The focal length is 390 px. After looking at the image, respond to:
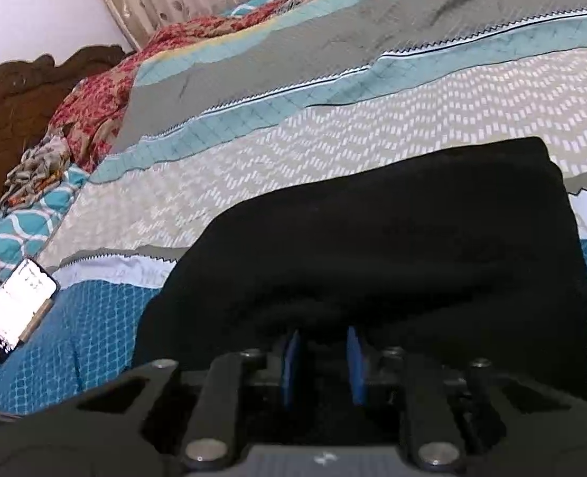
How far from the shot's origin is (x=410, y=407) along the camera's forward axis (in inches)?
2.71

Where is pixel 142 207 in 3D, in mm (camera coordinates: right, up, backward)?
(-242, 50, -601)

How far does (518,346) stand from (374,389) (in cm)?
6.6

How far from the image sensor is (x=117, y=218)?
0.624m

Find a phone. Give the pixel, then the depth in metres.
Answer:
(15,308), 0.484 metres

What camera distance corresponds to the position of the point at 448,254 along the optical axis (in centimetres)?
14.8

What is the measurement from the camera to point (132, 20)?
1476mm

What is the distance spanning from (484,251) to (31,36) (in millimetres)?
1699

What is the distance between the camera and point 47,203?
0.850 meters

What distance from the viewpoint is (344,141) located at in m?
0.444

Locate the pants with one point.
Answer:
(384,242)

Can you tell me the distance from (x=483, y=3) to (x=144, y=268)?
1.977ft

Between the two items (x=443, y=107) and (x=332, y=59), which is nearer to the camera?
(x=443, y=107)

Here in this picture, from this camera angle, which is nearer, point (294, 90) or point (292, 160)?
point (292, 160)

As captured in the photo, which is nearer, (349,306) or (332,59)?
(349,306)

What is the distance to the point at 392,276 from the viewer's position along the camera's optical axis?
14.4 centimetres

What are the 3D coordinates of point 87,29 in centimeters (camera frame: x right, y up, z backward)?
(-90.2, 88.8, -136.3)

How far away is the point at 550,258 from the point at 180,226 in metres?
0.407

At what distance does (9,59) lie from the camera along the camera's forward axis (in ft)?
3.549
